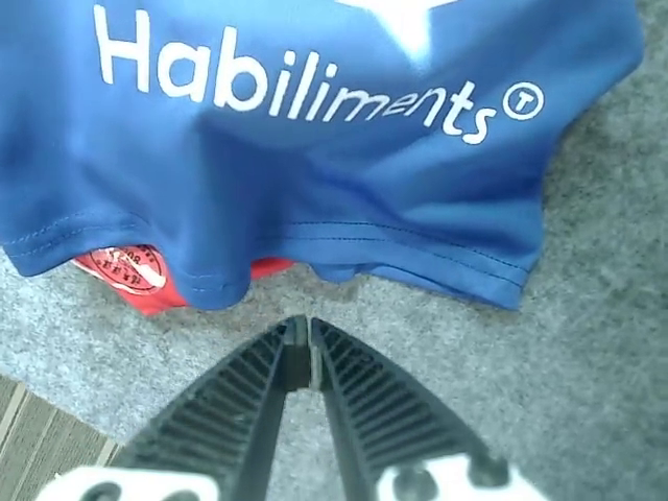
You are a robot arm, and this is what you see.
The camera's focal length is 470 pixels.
**Question:** I want to know how far the blue shirt located at (314, 157) is from the camera. I need it in cm.
**Answer:** 16.4

**Question:** How much farther from the viewer is pixel (127, 248) than pixel (496, 46)? I need it in cm.
**Answer:** 5.3

**Question:** depth of pixel (492, 195)
I need it in cm.
**Answer:** 18.5

**Question:** which one closer to camera, pixel (305, 235) or pixel (464, 82)?
**Answer:** pixel (464, 82)

**Question:** How far away from the viewer does the red shirt located at (120, 269) sit? I need it in cm.
**Answer:** 20.0

